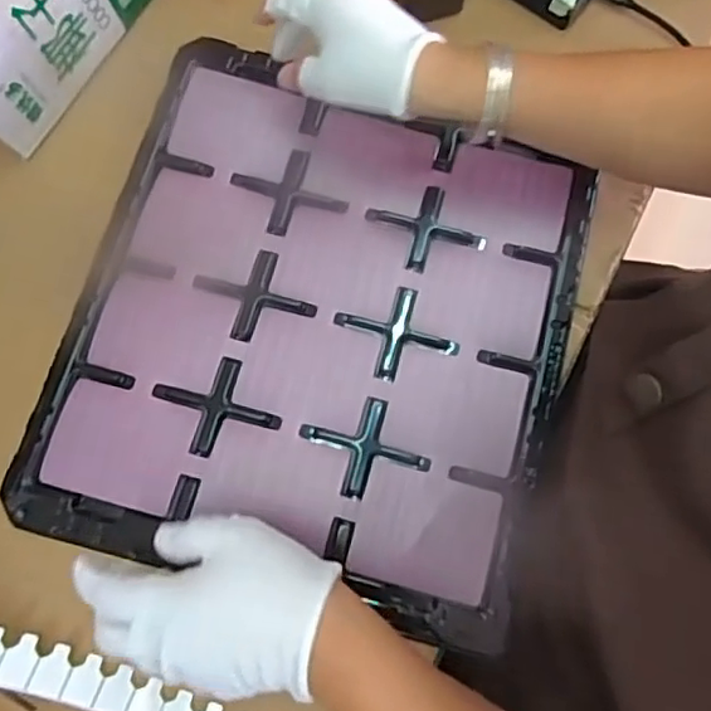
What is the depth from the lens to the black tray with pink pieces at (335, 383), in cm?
50.1
